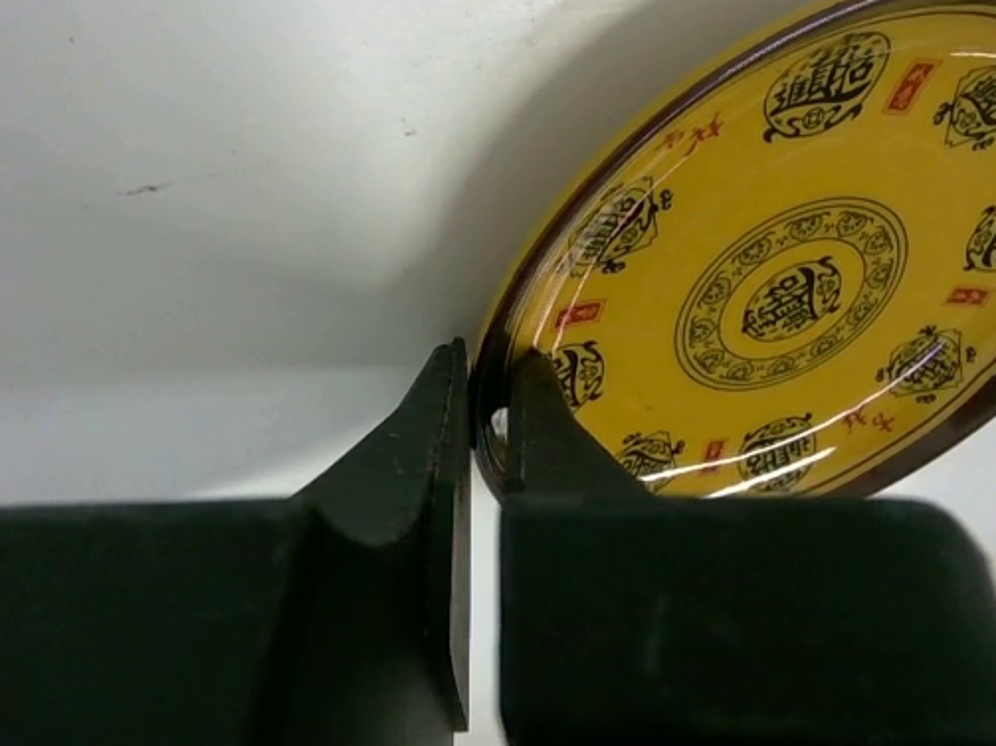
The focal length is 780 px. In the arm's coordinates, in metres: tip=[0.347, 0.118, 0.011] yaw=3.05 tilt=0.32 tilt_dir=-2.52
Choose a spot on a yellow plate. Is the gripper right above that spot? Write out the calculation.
Yellow plate: at (860, 230)
Spot straight below the gripper: (501, 372)
Offset right in the image ≈ 0.069 m
Offset up in the image ≈ 0.023 m
Image right, in the arm's axes = (cos(yaw), sin(yaw)) = (cos(3.05), sin(3.05)) = (-0.996, 0.091)
Image up, in the arm's axes = (-sin(yaw), cos(yaw)) = (-0.091, -0.996)
Move = offset right * image right + offset up * image up = 0.069 * (-0.996, 0.091) + 0.023 * (-0.091, -0.996) = (-0.071, -0.017) m
Goal = tip + move = (0.347, 0.118) + (-0.071, -0.017) = (0.276, 0.101) m
Length of the move = sqrt((-0.071)^2 + (-0.017)^2) = 0.073 m
Lined up (within 0.02 m)? 0.073 >= 0.02, so no
